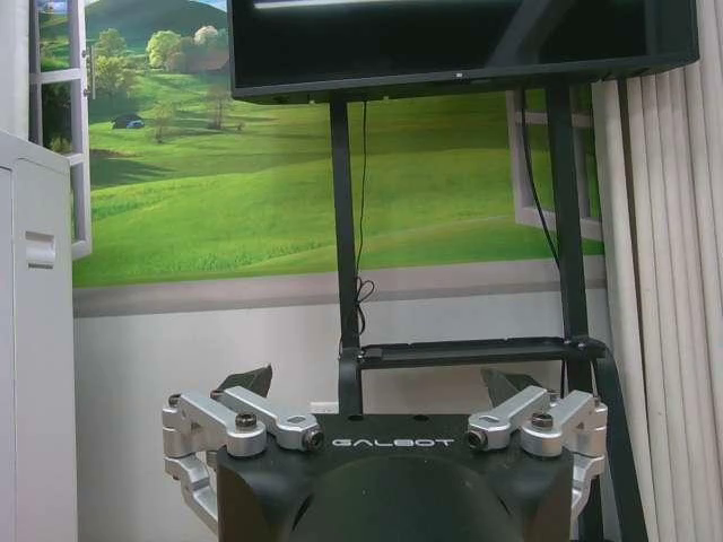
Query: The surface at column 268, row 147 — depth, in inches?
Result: Approx. 46.7 inches
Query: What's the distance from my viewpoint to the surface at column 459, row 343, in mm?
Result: Approx. 1053 millimeters
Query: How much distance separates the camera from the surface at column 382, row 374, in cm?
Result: Approx. 113.7 centimeters
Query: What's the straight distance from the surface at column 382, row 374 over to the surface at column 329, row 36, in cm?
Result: Approx. 79.5 centimeters
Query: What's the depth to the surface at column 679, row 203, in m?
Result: Approx. 0.948 meters
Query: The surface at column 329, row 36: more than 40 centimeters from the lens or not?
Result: Yes
